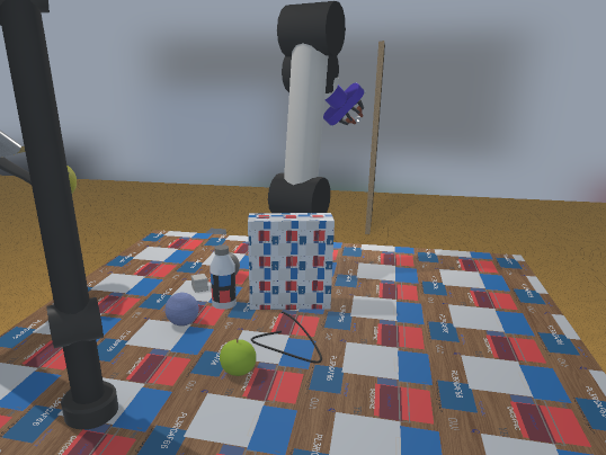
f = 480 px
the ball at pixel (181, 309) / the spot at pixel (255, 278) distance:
0.167 metres.
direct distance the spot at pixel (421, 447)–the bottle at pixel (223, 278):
0.509 metres.
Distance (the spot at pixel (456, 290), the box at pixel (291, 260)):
0.414 metres.
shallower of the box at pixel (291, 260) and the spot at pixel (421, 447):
The spot at pixel (421, 447).
